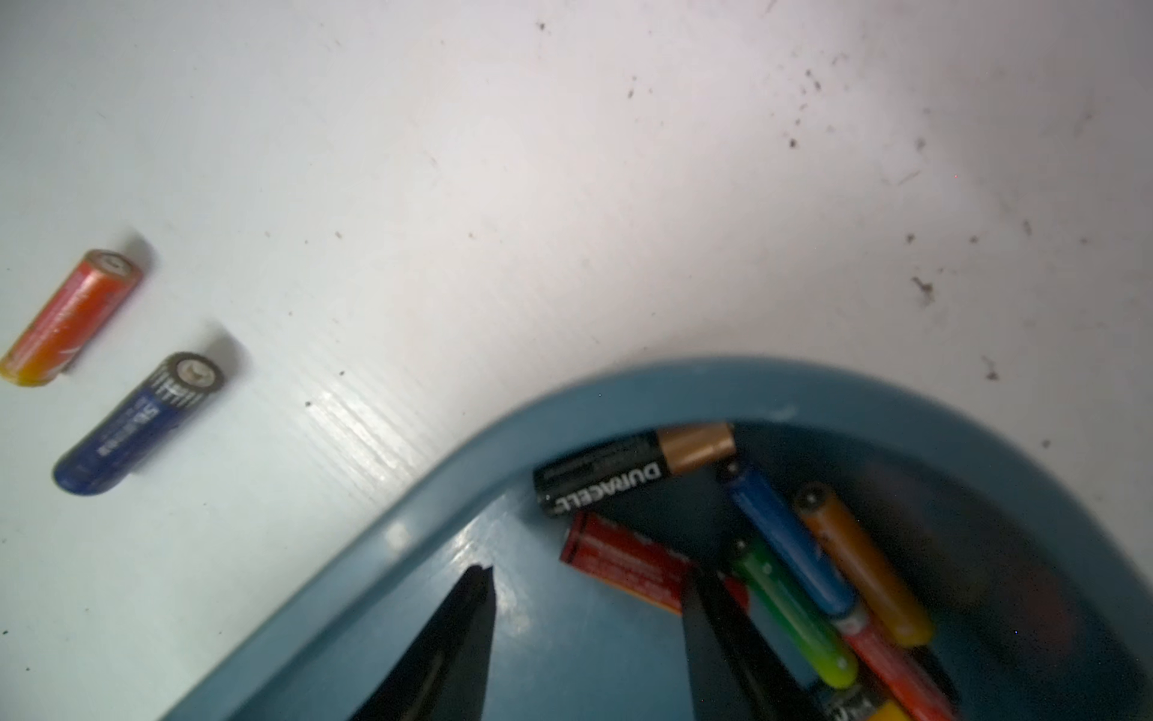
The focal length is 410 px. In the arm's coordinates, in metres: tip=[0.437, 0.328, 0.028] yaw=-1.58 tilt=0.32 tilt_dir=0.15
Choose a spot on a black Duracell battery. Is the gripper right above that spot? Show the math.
Black Duracell battery: pixel (631, 474)
Going straight down, the gripper lands at: (580, 568)
Gap right in the picture ~ 0.012 m
Gap up in the picture ~ 0.024 m
Picture right, in the arm's axes = (cos(yaw), sin(yaw)) = (cos(-1.58), sin(-1.58)) = (-0.009, -1.000)
Picture up, in the arm's axes = (-sin(yaw), cos(yaw)) = (1.000, -0.009)
Move = gap right * picture right + gap up * picture up = 0.012 * (-0.009, -1.000) + 0.024 * (1.000, -0.009) = (0.024, -0.012) m
New position = tip + move = (0.437, 0.328) + (0.024, -0.012) = (0.461, 0.316) m
Distance to move = sqrt(0.024**2 + (-0.012)**2) = 0.027 m
Lined up (within 0.02 m)? 0.027 >= 0.02, so no
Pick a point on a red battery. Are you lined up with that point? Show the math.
Red battery: pixel (623, 559)
Going straight down, the gripper lands at: (580, 568)
Gap right in the picture ~ 0.011 m
Gap up in the picture ~ 0.002 m
Picture right, in the arm's axes = (cos(yaw), sin(yaw)) = (cos(-1.58), sin(-1.58)) = (-0.009, -1.000)
Picture up, in the arm's axes = (-sin(yaw), cos(yaw)) = (1.000, -0.009)
Move = gap right * picture right + gap up * picture up = 0.011 * (-0.009, -1.000) + 0.002 * (1.000, -0.009) = (0.002, -0.011) m
New position = tip + move = (0.437, 0.328) + (0.002, -0.011) = (0.439, 0.317) m
Distance to move = sqrt(0.002**2 + (-0.011)**2) = 0.011 m
Lined up (within 0.02 m)? 0.011 < 0.02, so yes
